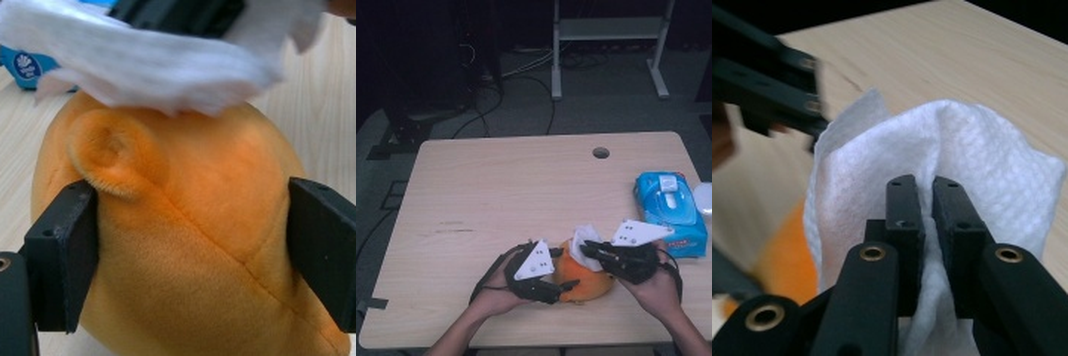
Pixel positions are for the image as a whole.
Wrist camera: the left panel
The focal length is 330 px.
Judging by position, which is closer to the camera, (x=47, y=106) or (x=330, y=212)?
(x=330, y=212)

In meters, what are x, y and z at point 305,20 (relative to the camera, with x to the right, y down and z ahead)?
(0.043, -0.054, 0.113)

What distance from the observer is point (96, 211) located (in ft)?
0.286

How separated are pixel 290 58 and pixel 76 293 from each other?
325 mm

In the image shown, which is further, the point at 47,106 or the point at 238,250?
the point at 47,106

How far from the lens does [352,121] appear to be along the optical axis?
0.841 ft

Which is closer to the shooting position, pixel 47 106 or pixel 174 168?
pixel 174 168

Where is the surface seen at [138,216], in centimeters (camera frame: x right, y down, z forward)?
(-1.0, 1.0, 8.3)

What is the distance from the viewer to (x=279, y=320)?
88 millimetres

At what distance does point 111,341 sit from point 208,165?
5.8cm

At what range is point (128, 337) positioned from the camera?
0.089 m

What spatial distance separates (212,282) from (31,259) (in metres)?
0.042

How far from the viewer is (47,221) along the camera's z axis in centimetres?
7.1

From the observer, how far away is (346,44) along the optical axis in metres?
0.335

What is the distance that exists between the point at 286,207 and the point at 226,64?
43 millimetres

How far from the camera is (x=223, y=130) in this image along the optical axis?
90mm

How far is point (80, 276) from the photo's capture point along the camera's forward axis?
0.075 metres
